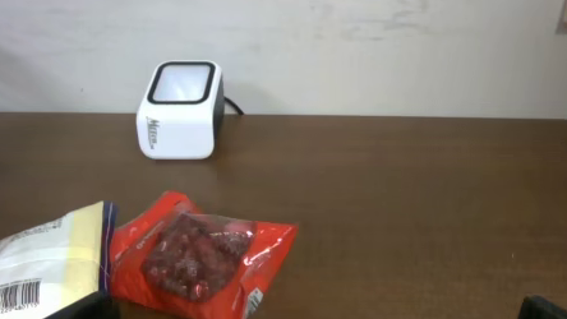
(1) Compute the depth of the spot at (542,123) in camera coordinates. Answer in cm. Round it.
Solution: 59 cm
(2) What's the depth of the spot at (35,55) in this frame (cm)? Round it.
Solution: 62 cm
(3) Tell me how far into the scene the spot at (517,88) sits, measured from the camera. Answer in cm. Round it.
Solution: 58 cm
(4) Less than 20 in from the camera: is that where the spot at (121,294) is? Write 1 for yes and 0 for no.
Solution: 1
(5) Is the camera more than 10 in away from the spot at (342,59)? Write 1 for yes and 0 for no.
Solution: 1
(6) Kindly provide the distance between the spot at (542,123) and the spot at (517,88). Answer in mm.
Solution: 66 mm
